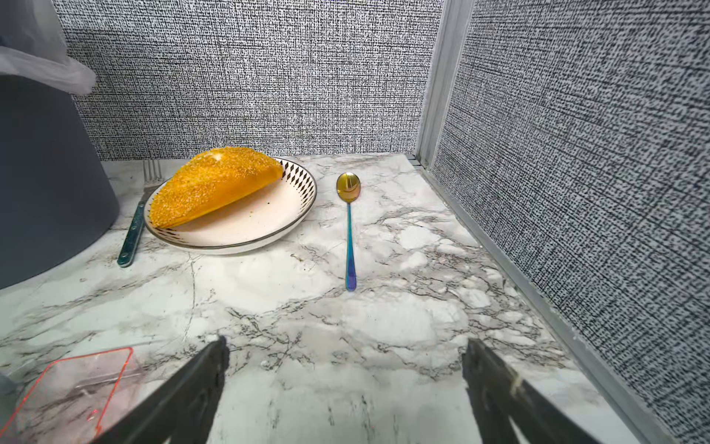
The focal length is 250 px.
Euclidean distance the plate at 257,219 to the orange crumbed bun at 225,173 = 0.071 m
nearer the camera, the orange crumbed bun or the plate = The orange crumbed bun
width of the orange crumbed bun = 0.070 m
